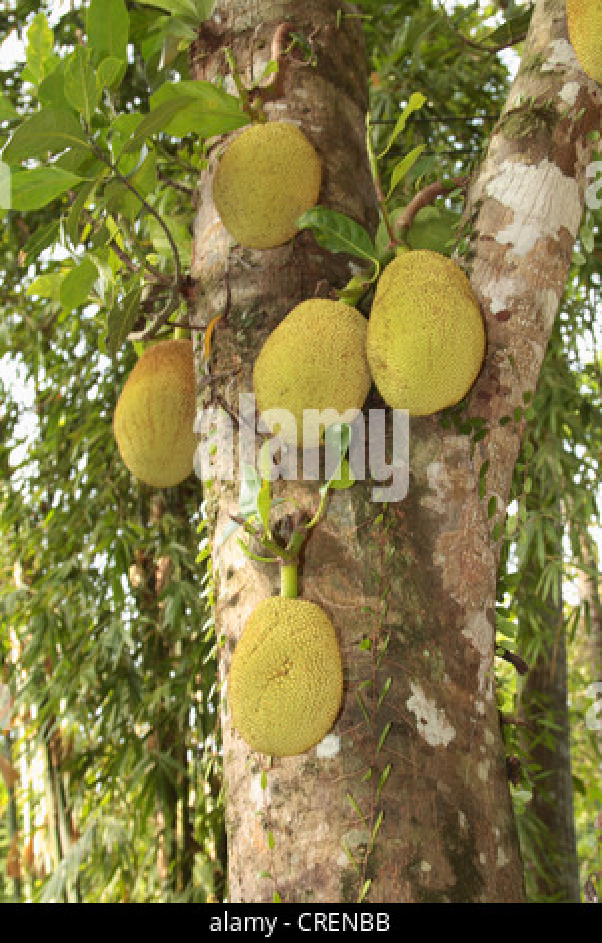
[INFO] Euclidean the jackfruit at (x=424, y=334)–the green leaf at (x=199, y=109): 0.65 metres
[INFO] the green leaf at (x=199, y=109) width: 0.10 metres
[INFO] the jackfruit at (x=424, y=334) real width: 0.21 metres
